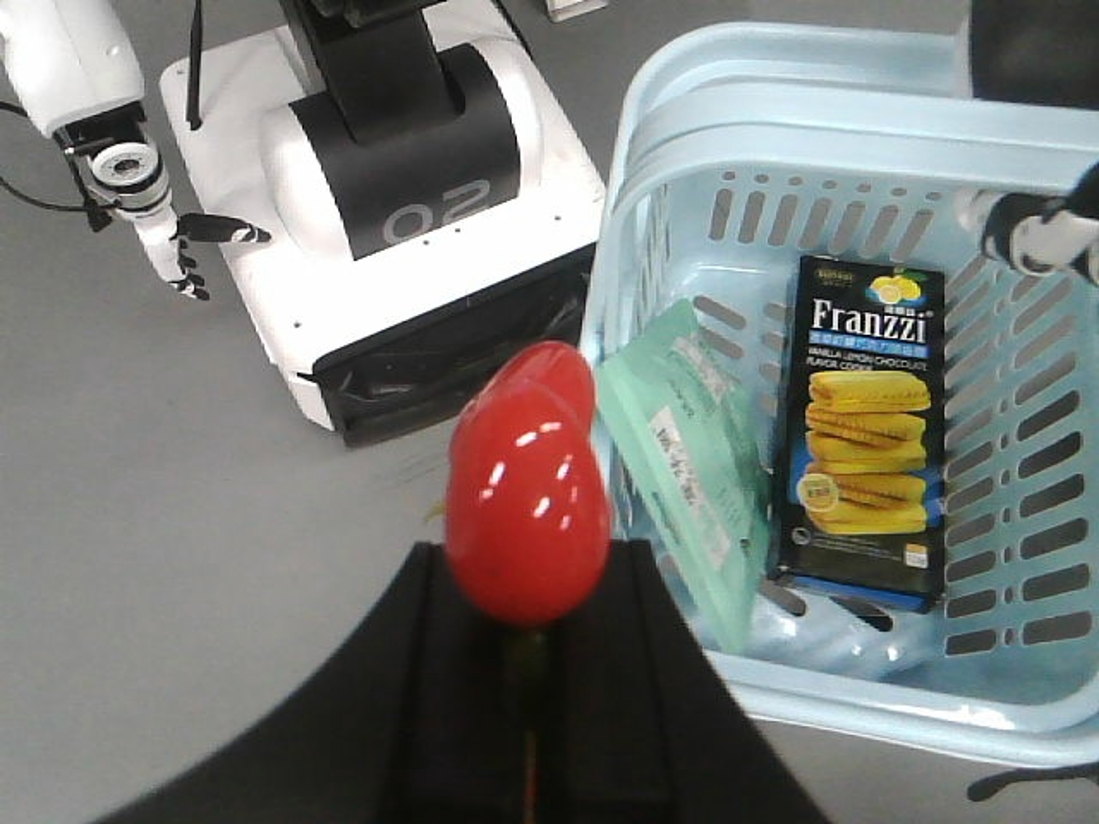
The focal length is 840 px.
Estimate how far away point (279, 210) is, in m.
0.903
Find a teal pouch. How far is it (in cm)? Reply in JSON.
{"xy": [680, 424], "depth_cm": 34.1}
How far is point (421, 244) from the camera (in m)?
0.942
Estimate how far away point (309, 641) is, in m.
1.073
